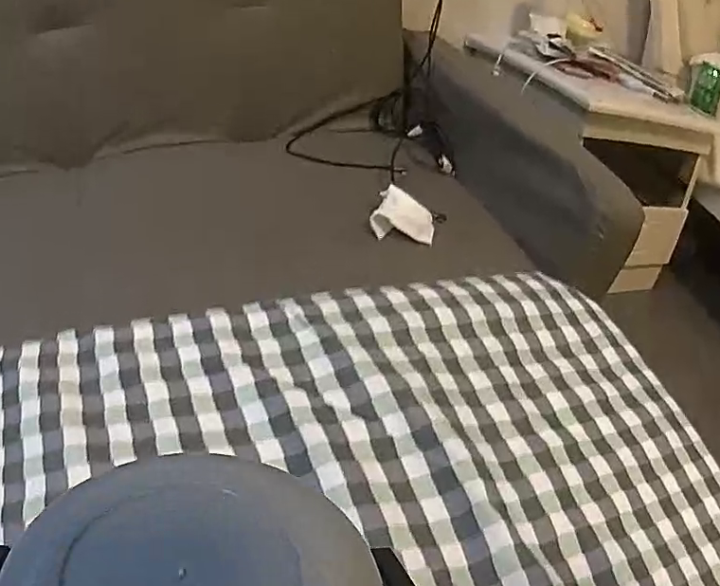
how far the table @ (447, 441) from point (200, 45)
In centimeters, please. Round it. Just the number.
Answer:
84
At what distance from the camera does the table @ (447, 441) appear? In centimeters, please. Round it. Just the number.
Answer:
23
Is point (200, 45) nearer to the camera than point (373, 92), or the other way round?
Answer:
point (200, 45)
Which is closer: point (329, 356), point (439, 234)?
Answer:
point (329, 356)
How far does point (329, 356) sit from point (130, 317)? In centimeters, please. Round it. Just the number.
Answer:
39
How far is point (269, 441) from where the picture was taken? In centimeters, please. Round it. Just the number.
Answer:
23
